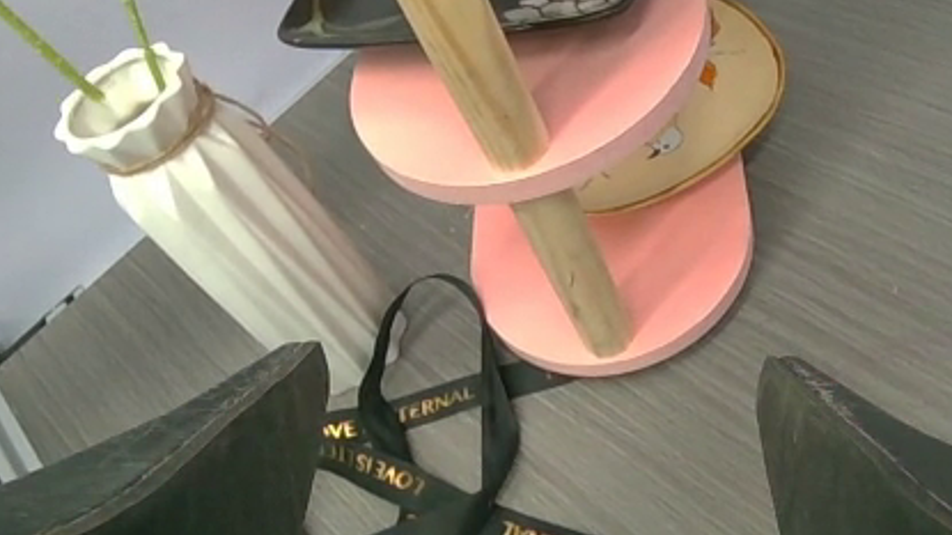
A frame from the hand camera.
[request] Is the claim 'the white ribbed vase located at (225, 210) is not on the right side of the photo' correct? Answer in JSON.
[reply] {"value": "yes"}
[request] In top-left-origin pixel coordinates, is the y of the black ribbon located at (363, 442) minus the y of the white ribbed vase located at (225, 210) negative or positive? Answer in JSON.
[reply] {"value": "positive"}
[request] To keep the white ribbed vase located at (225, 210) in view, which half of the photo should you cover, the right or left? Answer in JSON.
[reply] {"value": "right"}
